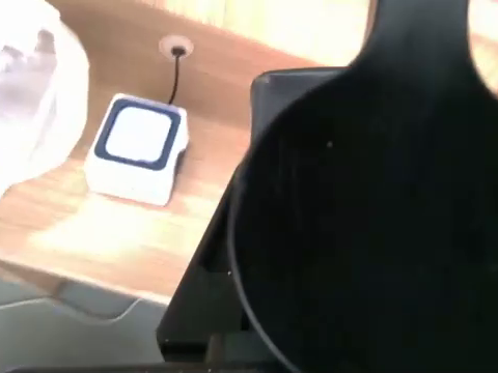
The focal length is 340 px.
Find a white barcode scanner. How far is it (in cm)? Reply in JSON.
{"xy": [139, 148], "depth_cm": 41.4}
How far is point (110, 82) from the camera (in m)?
0.516
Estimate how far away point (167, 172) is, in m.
0.420
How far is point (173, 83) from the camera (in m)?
0.544
